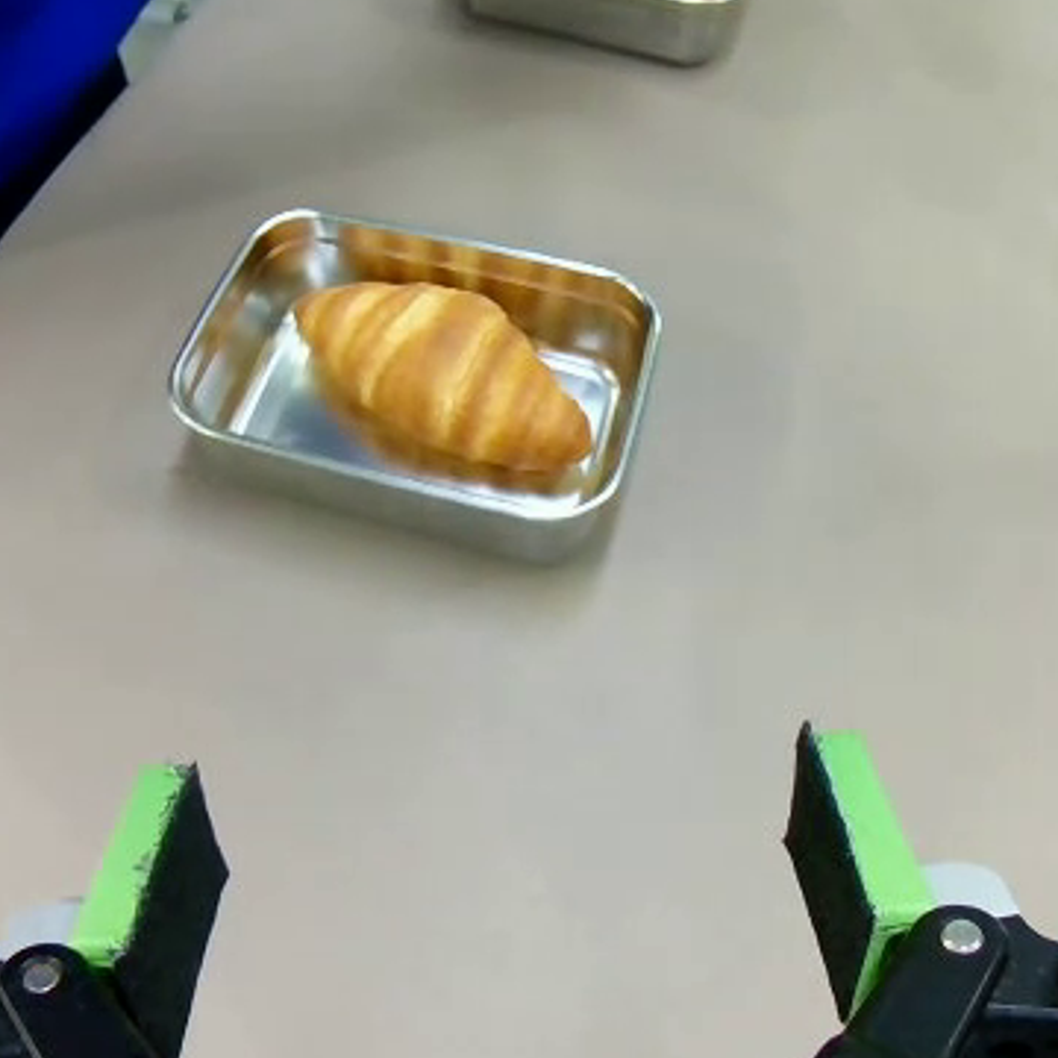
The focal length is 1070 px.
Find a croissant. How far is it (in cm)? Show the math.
Position in the image: (430, 360)
Edges: (306, 297), (590, 439)
Size in pixels = √((590 − 306)² + (439 − 297)²) = 318 px
Real size ≈ 14.2 cm
Depth = focal length × real size ÷ size in pixels = 1070 × 14.2 ÷ 318 = 47.8 cm
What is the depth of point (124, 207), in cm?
54.8
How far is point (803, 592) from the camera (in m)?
0.43
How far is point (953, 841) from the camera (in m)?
0.37
